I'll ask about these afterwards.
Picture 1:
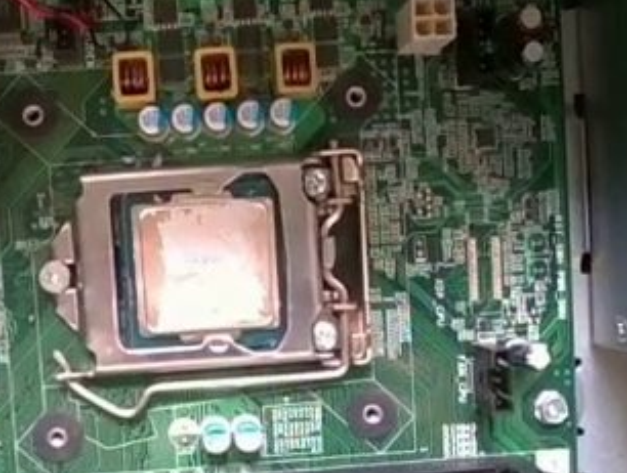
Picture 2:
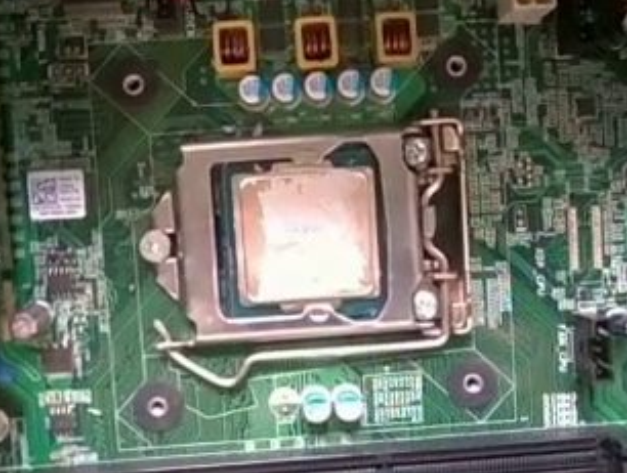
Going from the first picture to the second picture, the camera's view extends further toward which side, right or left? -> left
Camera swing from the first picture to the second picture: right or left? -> left
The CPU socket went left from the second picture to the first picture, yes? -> yes
